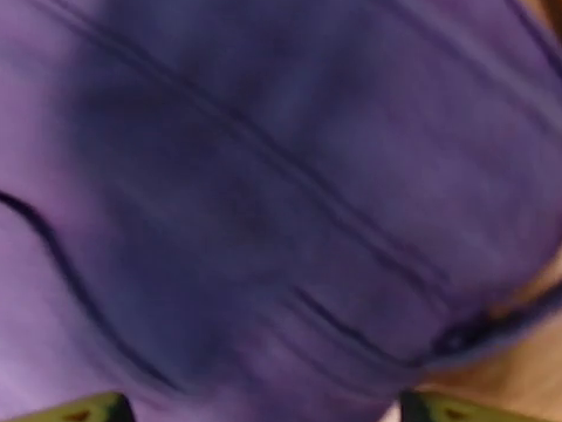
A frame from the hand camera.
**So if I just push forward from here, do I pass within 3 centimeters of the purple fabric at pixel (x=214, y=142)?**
no

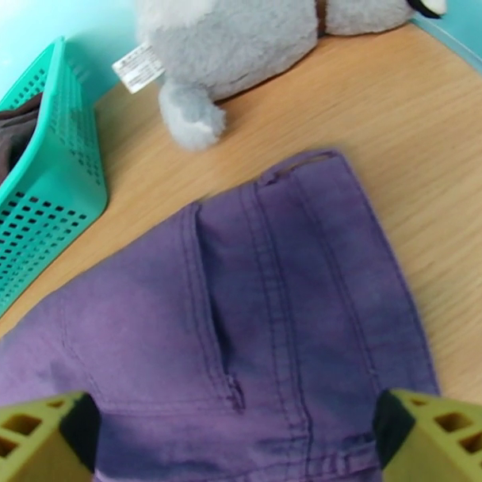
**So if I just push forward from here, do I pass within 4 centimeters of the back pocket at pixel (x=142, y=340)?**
no

